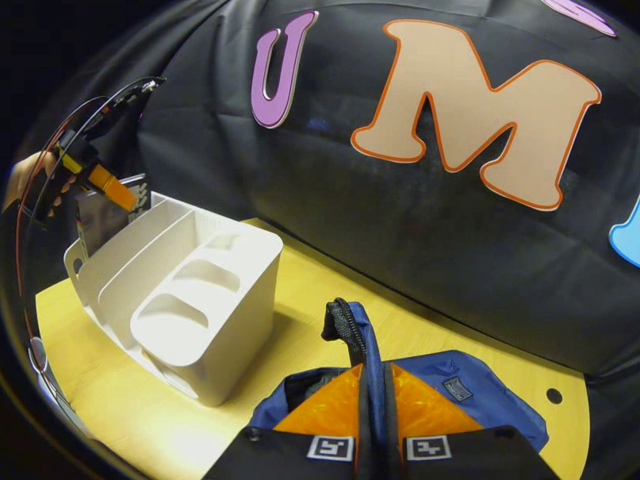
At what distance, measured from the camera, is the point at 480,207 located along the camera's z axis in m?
0.361

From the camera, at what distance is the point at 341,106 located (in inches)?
15.87

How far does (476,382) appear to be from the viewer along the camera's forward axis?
0.302m

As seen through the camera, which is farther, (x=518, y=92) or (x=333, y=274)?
(x=333, y=274)

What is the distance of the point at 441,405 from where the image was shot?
0.076m

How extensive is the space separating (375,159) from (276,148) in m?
0.235

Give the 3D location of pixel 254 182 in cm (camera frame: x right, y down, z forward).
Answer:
(-17.5, -17.0, 63.7)

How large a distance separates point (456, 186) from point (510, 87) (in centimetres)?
21.7

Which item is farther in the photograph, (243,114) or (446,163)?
(243,114)

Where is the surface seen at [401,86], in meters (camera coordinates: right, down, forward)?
(0.111, -0.286, 0.324)

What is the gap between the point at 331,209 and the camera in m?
0.544

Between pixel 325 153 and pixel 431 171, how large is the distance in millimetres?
208

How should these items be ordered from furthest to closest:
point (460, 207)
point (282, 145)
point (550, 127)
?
point (282, 145) → point (460, 207) → point (550, 127)

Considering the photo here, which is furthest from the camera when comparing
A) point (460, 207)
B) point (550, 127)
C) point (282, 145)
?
point (282, 145)

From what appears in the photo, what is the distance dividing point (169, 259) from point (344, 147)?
0.388 m

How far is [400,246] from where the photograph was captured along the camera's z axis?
49.8cm

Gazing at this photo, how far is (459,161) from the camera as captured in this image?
0.343 metres

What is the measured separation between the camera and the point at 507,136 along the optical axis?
274mm

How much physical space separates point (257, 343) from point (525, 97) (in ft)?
1.998

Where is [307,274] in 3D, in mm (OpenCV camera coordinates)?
(-33, 93, 617)

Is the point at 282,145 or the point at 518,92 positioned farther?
the point at 282,145

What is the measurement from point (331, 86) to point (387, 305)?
0.542 metres

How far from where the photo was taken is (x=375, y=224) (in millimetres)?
505
